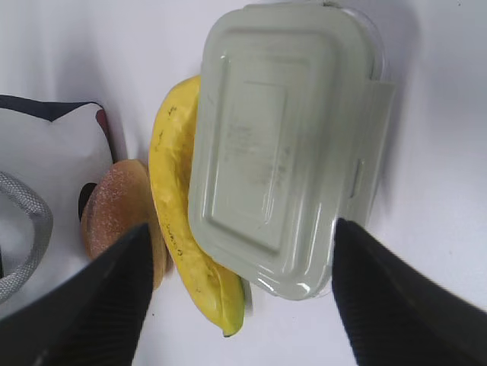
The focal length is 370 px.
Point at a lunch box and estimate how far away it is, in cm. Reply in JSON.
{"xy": [281, 146], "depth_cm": 17.7}
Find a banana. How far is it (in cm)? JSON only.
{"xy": [179, 207], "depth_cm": 27.5}
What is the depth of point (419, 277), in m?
0.09
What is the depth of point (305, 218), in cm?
17.3
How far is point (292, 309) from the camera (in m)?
0.26
